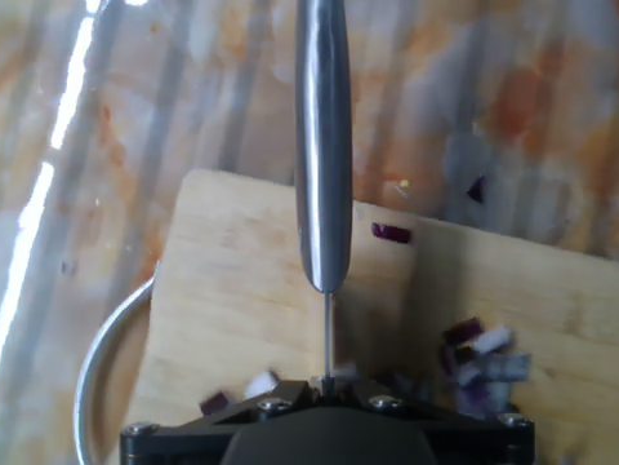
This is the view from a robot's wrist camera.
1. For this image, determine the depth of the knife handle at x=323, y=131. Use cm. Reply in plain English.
It's about 15.6 cm away.
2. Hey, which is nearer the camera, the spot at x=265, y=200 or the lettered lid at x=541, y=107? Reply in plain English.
I don't see any lettered lid in this image.
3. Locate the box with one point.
I'd need a view that shows the box, and this one doesn't.
